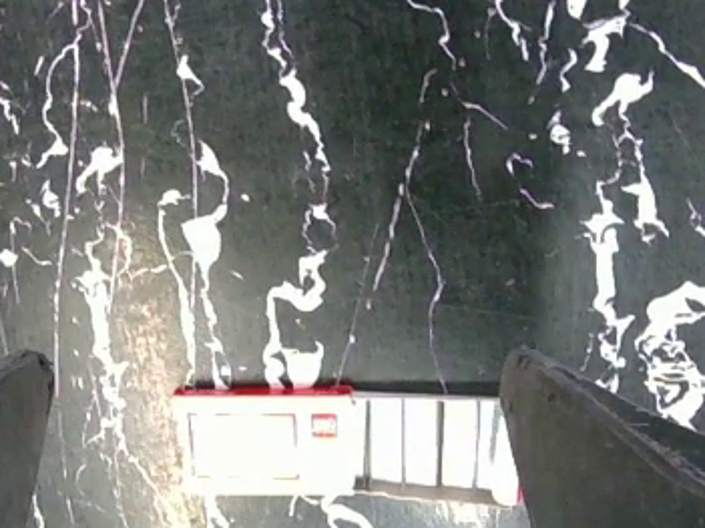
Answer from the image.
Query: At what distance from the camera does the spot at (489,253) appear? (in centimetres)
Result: 28.9 cm.
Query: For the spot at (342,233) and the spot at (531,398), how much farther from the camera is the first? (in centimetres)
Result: 15.6 cm.
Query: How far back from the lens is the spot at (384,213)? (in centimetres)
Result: 28.9 cm.
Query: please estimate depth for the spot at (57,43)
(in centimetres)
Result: 28.7 cm.
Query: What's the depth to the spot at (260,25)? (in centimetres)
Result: 28.2 cm.
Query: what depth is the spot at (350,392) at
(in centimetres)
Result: 29.6 cm.
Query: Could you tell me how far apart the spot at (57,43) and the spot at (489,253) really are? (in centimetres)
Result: 17.8 cm.
